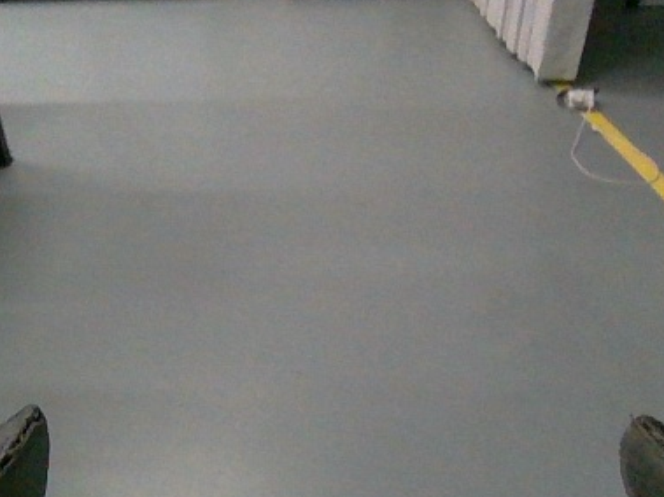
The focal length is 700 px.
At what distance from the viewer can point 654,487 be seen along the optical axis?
0.308ft

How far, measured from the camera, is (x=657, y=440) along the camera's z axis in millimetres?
94

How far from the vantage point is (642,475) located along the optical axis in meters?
0.097

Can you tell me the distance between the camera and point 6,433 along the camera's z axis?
0.279ft
